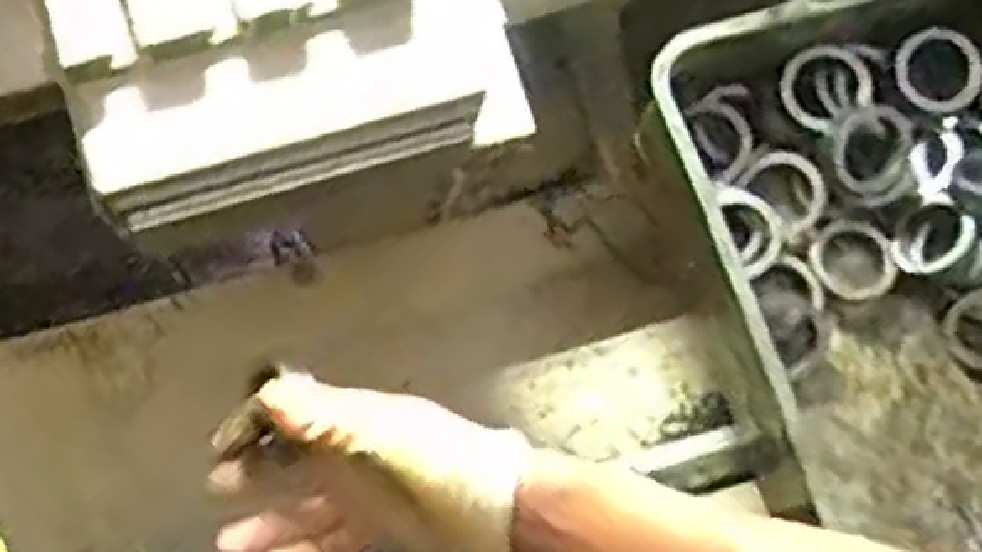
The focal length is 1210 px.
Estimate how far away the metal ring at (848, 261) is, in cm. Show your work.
Edge pixels: (808, 263), (896, 264)
Real size ≈ 5.5 cm
Size in pixels = √((896 - 808)² + (264 - 263)²) = 88 px
Distance = focal length · real size / size in pixels = 1210 · 5.5 / 88 = 75.6 cm
